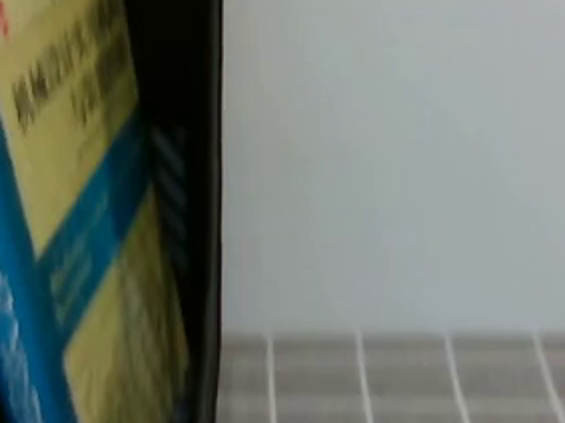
Does the camera see the spot at pixel (x=84, y=232) at a greater distance than the stand located at (x=186, y=126)?
A. No B. Yes
Answer: A
What's the range from the camera to the spot at pixel (x=118, y=382)?
A. 19.8 inches B. 11.3 inches
Answer: A
How big is the depth gap between the spot at pixel (x=546, y=292) and the spot at pixel (x=102, y=28)?
A. 23.2 inches B. 11.3 inches C. 5.5 inches
Answer: C
Depth check: is the spot at pixel (x=518, y=6) in front of the spot at pixel (x=88, y=20) from the camera's point of view?
A. No B. Yes
Answer: A
dist the stand located at (x=186, y=126) to the spot at pixel (x=102, y=28)?
A. 2.1 inches B. 3.3 inches
Answer: B
how about the spot at pixel (x=558, y=72), is it farther than 60 inches from the camera
A. Yes B. No
Answer: B
